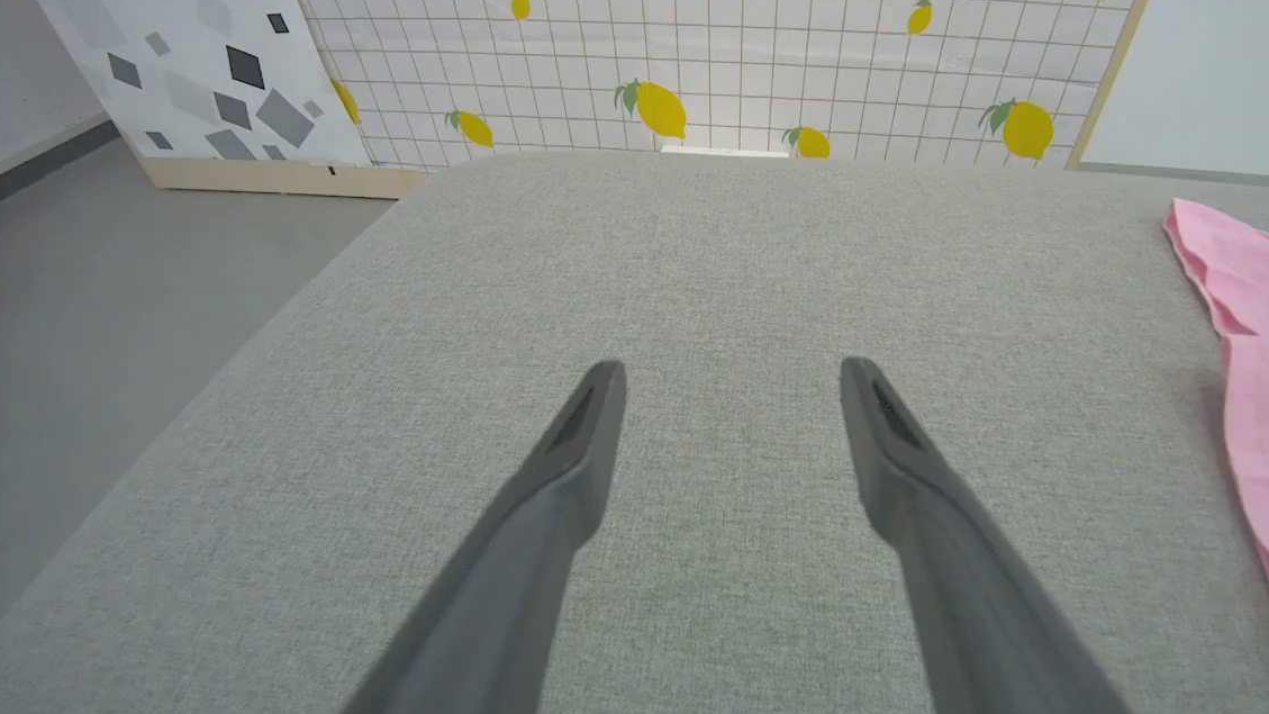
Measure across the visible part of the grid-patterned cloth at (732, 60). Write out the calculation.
Physical span ≈ 123.6 cm
Edge pixels: (325, 60), (1108, 60)
Apparent span = 1108 - 325 = 783 px
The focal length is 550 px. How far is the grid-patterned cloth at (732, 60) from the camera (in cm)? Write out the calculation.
Distance from the camera = focal length * physical span / apparent span = 550 * 123.6 / 783 = 86.8 cm
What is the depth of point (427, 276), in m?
0.32
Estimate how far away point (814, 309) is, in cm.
27.7
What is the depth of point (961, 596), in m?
0.06
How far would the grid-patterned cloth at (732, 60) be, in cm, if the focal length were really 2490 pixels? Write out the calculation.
Distance from the camera = focal length * physical span / apparent span = 2490 * 123.6 / 783 = 393.1 cm
